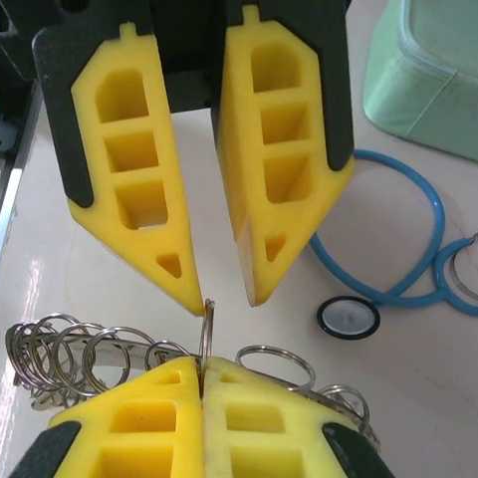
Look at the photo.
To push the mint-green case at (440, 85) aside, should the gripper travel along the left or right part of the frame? right
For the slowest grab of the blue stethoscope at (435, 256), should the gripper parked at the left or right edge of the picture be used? left
